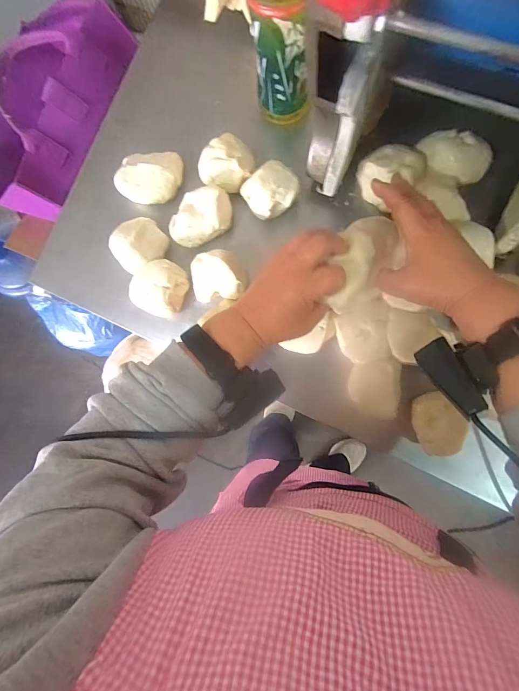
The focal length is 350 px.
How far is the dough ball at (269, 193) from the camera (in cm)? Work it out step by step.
Endpoints: (291, 170), (251, 211)
Actual size ≈ 7.5 cm
Size in pixels = √((291 - 251)² + (211 - 170)²) = 57 px
Depth = focal length · actual size / size in pixels = 350 · 7.5 / 57 = 46.1 cm
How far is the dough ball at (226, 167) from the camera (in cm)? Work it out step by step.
Endpoints: (238, 138), (204, 184)
Actual size ≈ 7.8 cm
Size in pixels = √((238 - 204)² + (184 - 138)²) = 57 px
Depth = focal length · actual size / size in pixels = 350 · 7.8 / 57 = 47.9 cm
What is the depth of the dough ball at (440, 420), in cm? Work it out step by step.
Endpoints: (438, 391), (438, 457)
Actual size ≈ 7.6 cm
Size in pixels = 457 - 391 = 66 px
Depth = focal length · actual size / size in pixels = 350 · 7.6 / 66 = 40.3 cm
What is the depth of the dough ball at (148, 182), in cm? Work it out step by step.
Endpoints: (113, 178), (183, 177)
Actual size ≈ 9.8 cm
Size in pixels = √((183 - 113)² + (178 - 177)²) = 70 px
Depth = focal length · actual size / size in pixels = 350 · 9.8 / 70 = 49.0 cm
